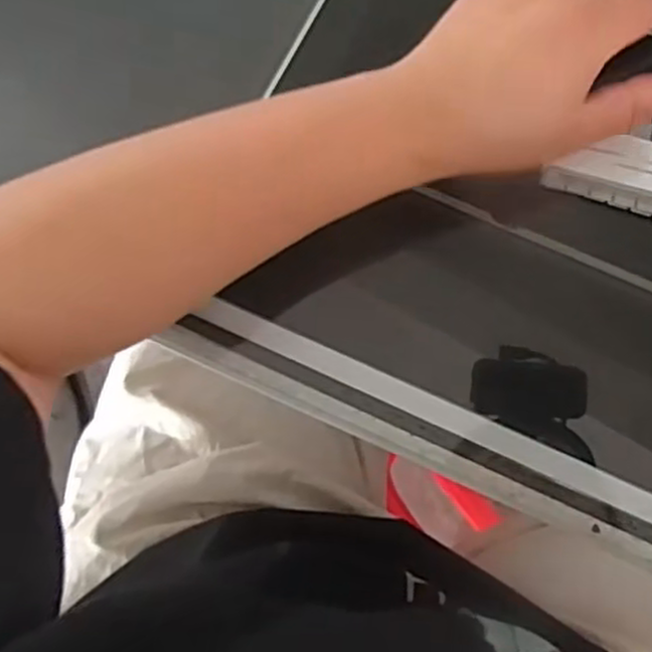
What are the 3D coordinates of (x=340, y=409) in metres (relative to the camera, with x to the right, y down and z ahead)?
(0.010, 0.036, 0.339)

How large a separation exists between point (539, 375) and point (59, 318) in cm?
46.9

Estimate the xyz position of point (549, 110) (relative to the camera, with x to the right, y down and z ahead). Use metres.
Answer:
(0.086, -0.083, 0.271)

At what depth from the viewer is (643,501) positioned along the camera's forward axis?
0.305 meters

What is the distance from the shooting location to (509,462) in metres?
0.320

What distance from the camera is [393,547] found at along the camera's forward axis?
1.445ft

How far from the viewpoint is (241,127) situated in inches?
11.16

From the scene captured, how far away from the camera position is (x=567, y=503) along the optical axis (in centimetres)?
31.2

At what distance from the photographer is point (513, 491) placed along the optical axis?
12.51 inches

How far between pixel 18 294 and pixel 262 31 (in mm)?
157

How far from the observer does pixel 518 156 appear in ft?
0.931

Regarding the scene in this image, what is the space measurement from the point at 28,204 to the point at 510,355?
0.468 metres

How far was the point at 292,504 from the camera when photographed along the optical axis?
508mm

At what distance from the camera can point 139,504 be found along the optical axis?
19.32 inches

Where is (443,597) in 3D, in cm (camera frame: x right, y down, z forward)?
(6.7, 14.6, 41.0)
